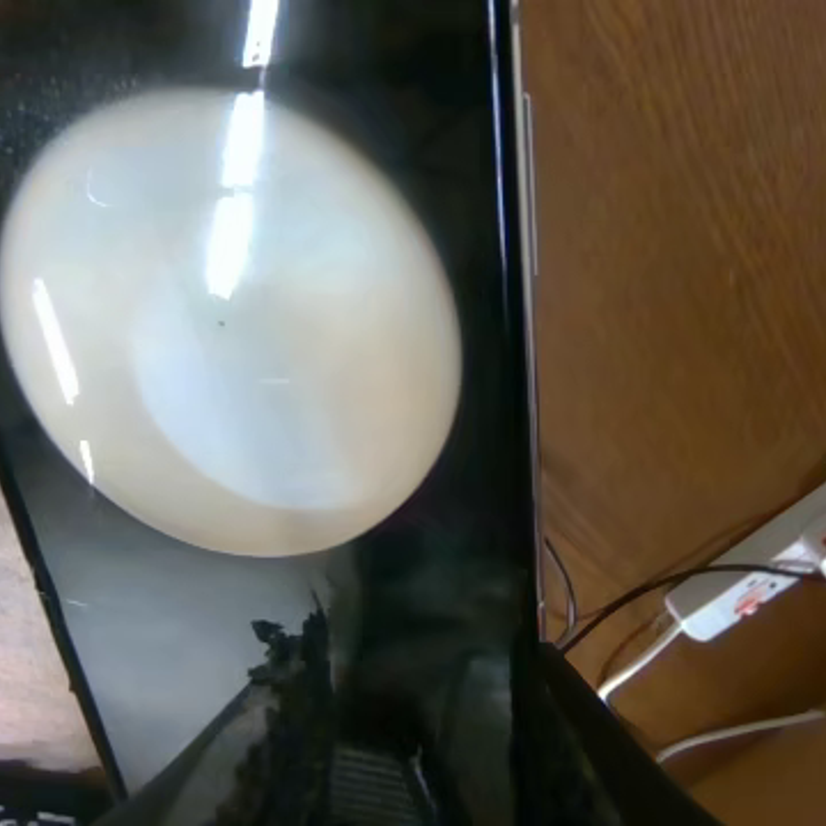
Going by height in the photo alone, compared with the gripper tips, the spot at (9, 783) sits lower.
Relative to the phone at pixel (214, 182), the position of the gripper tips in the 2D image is lower.
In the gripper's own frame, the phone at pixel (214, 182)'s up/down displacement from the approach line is 2.4 inches up.
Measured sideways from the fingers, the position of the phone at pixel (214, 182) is 0.8 inches left.
